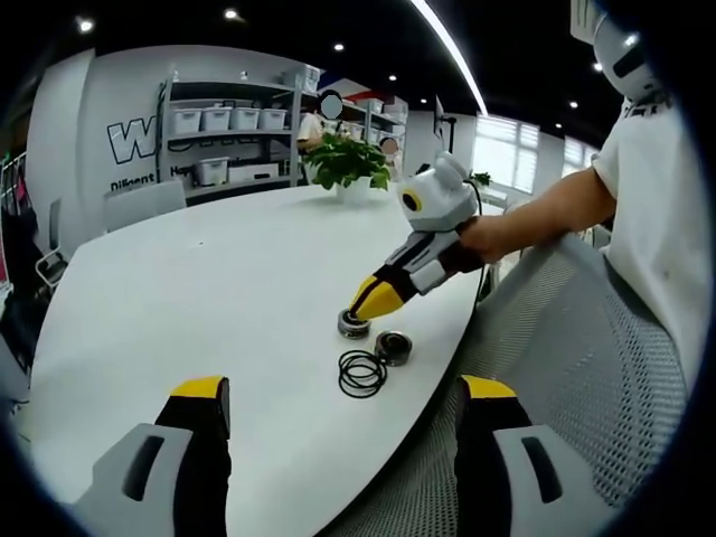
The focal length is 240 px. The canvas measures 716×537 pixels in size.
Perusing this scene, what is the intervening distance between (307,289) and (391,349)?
0.181 meters

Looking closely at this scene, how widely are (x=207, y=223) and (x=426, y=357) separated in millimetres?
754

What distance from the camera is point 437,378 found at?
0.231 metres

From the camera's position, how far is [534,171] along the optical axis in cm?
384.1

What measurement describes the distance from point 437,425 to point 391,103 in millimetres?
5070

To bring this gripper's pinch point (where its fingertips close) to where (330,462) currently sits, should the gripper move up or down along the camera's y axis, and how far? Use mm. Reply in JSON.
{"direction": "down", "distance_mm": 96}

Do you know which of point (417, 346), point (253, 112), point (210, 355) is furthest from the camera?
point (253, 112)

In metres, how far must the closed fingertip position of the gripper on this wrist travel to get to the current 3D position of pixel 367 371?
0.133

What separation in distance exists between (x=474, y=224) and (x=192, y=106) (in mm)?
2952

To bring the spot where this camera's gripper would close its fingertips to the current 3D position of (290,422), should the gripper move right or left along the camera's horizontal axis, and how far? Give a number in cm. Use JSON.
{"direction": "left", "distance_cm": 5.8}

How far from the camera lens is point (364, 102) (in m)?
3.171

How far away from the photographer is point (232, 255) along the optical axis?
465mm

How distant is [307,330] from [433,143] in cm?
569.5

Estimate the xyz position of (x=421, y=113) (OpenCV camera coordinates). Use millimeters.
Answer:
(1687, -3851, 4638)

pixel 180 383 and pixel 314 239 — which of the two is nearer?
pixel 180 383

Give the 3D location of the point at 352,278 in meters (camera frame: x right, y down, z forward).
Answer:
(0.002, 0.010, 0.419)

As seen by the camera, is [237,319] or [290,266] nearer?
[237,319]

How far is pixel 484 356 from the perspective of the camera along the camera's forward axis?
24.5cm

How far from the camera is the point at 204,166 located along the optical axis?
5.917 feet

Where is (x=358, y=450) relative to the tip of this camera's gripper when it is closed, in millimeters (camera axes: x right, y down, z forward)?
(2, 91, 43)

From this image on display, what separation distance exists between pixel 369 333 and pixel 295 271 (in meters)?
0.197

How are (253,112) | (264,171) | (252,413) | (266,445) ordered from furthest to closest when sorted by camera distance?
(264,171) > (253,112) > (252,413) > (266,445)

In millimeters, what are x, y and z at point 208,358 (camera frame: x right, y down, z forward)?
(-165, 100, 225)

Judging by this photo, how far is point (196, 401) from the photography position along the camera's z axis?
7.2cm

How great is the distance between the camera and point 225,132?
1668 millimetres

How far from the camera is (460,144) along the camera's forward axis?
460.6 cm

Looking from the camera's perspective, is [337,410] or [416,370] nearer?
[337,410]
